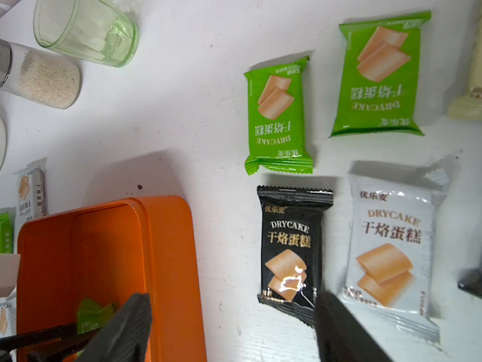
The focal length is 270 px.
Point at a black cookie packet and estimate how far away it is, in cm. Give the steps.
Position in the image: (293, 208)
Edges: (261, 254), (321, 258)
Apparent size = √((321 − 261)² + (258 − 254)²) = 60 px
Physical size ≈ 4.2 cm
Depth = focal length × physical size ÷ apparent size = 270 × 4.2 ÷ 60 = 18.9 cm
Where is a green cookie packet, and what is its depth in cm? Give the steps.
Position in the image: (381, 66)
Edges: (377, 131), (384, 19)
Apparent size = √((384 − 377)² + (131 − 19)²) = 112 px
Physical size ≈ 6.9 cm
Depth = focal length × physical size ÷ apparent size = 270 × 6.9 ÷ 112 = 16.6 cm
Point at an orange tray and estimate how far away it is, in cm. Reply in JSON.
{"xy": [115, 249], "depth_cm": 28.8}
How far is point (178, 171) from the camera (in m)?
0.26
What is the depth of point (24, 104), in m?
0.42
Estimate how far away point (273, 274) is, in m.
0.19
